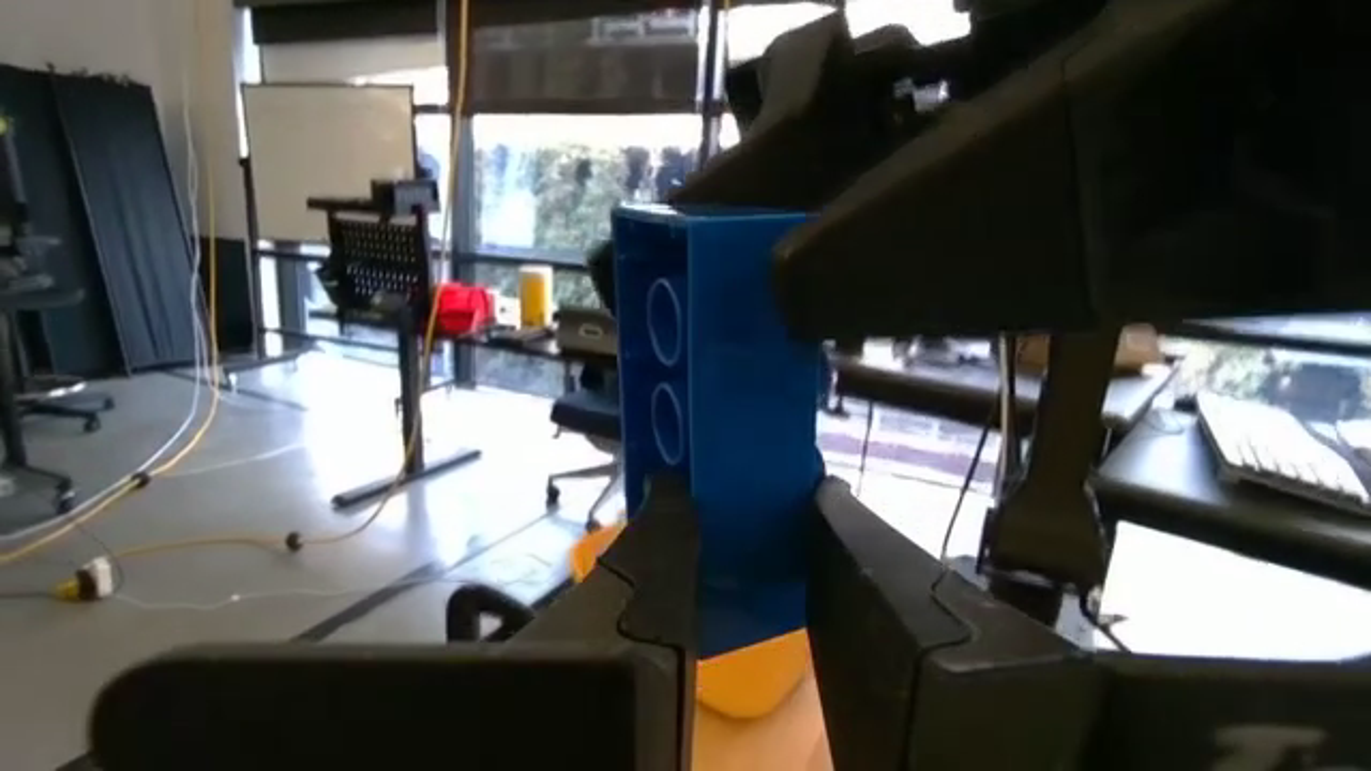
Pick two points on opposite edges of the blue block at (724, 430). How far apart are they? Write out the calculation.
Physical size ≈ 6.0 cm
Endpoints: (712, 212), (736, 648)
Size in pixels = sqrt((736 - 712)^2 + (648 - 212)^2) = 437 px
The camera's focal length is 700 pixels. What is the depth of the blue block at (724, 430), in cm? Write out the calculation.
Distance from the camera = focal length * physical size / size in pixels = 700 * 6.0 / 437 = 9.6 cm
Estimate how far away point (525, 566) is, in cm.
246.4
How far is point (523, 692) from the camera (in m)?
0.035
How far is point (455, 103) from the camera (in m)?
3.515
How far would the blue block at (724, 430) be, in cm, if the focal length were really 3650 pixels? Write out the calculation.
Distance from the camera = focal length * physical size / size in pixels = 3650 * 6.0 / 437 = 50.1 cm
